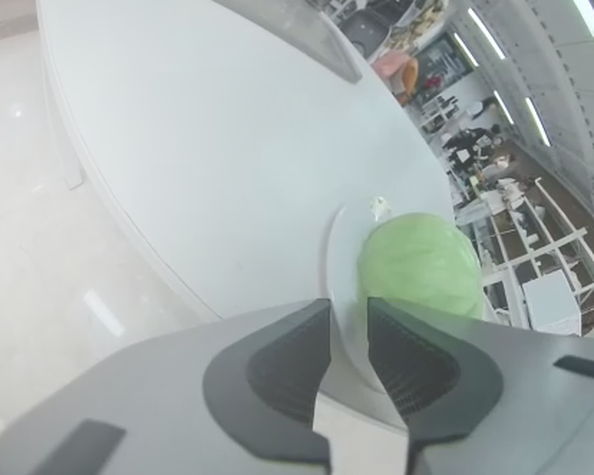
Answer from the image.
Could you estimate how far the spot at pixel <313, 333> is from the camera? About 9.9 cm
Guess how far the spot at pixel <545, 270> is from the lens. About 211.2 cm
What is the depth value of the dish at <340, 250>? About 13.6 cm
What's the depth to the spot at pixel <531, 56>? About 145.9 cm
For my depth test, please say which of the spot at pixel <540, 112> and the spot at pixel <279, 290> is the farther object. The spot at pixel <540, 112>
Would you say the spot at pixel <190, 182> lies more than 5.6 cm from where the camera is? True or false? True
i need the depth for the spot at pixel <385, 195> About 21.0 cm
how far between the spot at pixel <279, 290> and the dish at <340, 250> About 4.8 cm
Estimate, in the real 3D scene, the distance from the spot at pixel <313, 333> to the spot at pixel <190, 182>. About 8.8 cm
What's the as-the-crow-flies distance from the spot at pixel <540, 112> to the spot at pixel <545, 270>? About 341.8 cm
